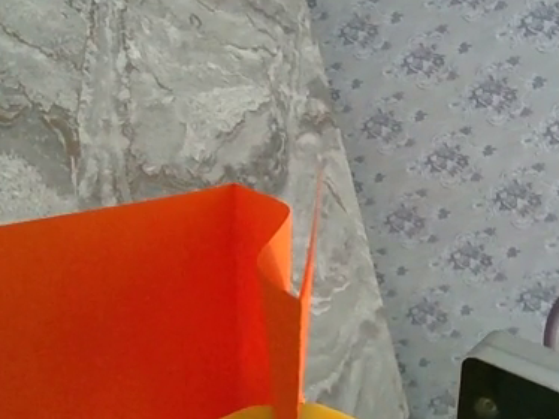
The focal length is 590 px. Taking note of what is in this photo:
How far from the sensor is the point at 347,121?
2.370ft

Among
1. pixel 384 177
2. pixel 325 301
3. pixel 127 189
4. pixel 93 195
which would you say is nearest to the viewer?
pixel 93 195

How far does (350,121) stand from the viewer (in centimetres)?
72.0

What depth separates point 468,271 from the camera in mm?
676

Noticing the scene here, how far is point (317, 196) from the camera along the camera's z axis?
56.4 cm

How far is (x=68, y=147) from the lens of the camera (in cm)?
32.7

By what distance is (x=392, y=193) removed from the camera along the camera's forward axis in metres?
0.71

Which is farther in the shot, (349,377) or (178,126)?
(349,377)

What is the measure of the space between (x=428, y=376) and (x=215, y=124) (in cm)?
43.8

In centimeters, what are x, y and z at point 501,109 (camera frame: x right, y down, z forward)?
(24.1, -10.8, 63.8)

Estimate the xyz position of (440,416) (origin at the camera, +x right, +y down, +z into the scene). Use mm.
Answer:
(197, 254, 714)

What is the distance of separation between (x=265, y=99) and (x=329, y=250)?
6.40 inches

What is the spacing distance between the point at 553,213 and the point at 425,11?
0.26m

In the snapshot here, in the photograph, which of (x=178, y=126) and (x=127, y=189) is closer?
(x=127, y=189)

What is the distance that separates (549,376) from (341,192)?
1.476 feet

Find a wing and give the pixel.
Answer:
(17, 370)

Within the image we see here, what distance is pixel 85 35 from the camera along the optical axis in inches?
14.05

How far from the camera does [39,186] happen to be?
12.05 inches
